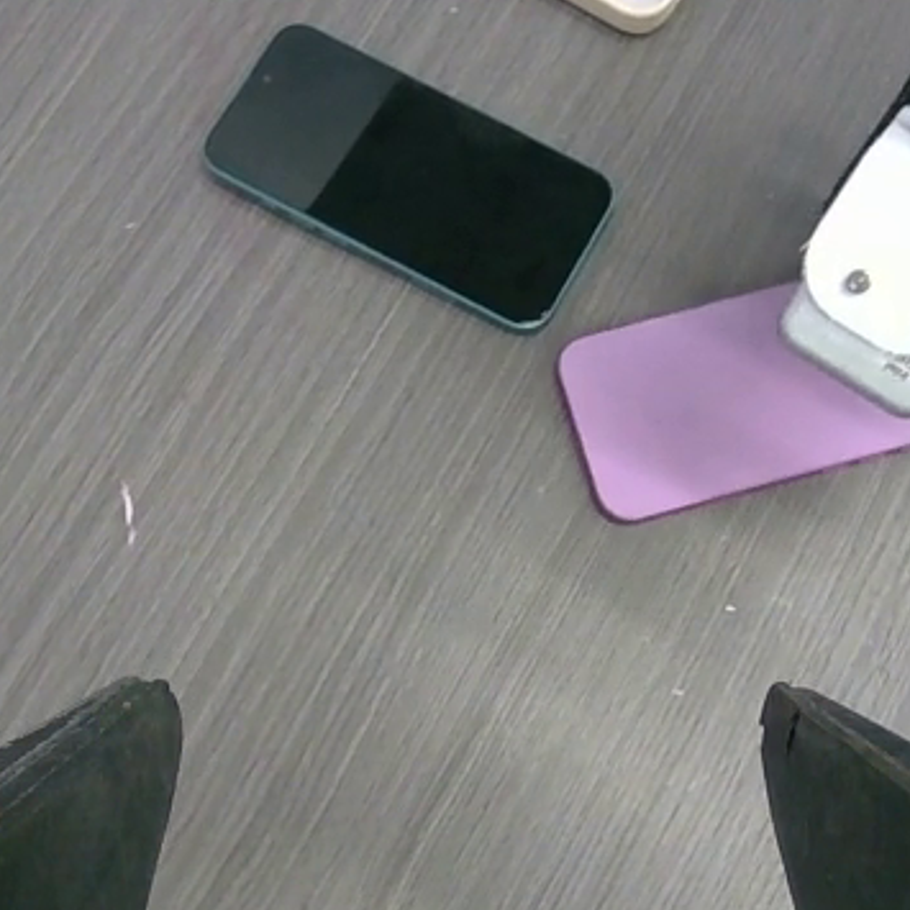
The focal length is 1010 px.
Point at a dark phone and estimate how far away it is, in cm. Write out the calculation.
Position in the image: (331, 139)
Edge pixels: (239, 92), (581, 263)
Apparent size = sqrt((581 - 239)^2 + (263 - 92)^2) = 382 px
Physical size: about 14.5 cm
Depth = focal length * physical size / apparent size = 1010 * 14.5 / 382 = 38.3 cm
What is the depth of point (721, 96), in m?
0.387
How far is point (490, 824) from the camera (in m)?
0.336
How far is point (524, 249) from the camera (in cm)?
36.7
